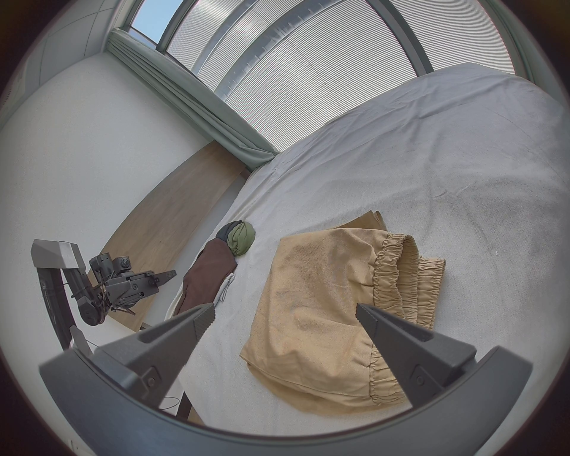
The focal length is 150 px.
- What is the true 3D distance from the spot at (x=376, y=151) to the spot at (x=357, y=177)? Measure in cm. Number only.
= 10.4
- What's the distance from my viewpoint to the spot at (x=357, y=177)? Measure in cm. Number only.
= 32.1
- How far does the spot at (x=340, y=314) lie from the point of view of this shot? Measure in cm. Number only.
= 15.4
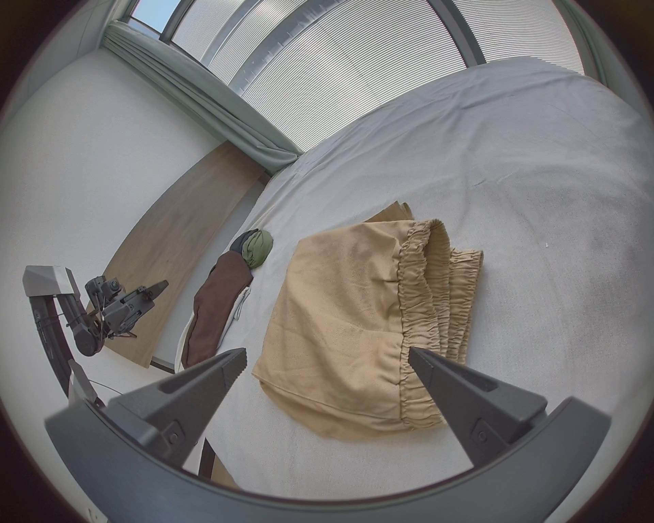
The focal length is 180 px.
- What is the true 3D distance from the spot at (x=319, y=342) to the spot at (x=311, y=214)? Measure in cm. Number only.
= 33.2
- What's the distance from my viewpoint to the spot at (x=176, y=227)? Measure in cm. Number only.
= 76.5
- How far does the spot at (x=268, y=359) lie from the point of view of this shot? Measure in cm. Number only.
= 18.8
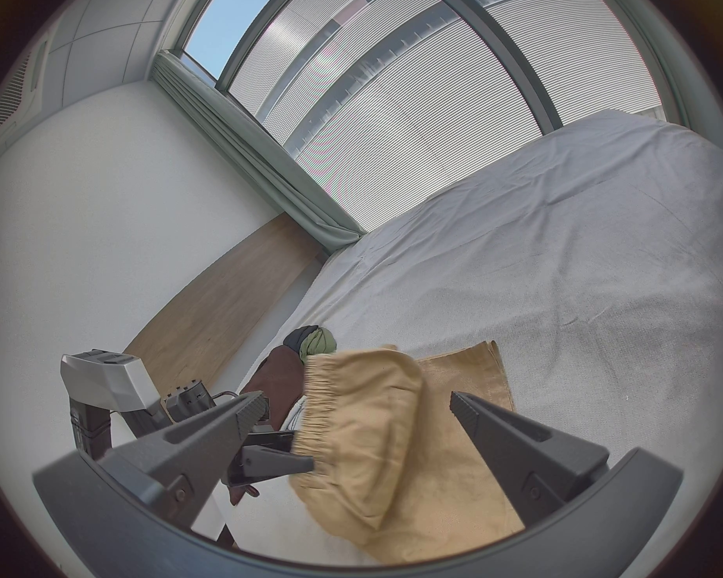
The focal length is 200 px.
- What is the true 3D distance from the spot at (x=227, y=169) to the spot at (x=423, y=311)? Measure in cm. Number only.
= 160.4
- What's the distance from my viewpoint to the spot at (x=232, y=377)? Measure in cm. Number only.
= 79.2
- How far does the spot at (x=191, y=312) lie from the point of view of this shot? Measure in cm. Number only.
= 75.1
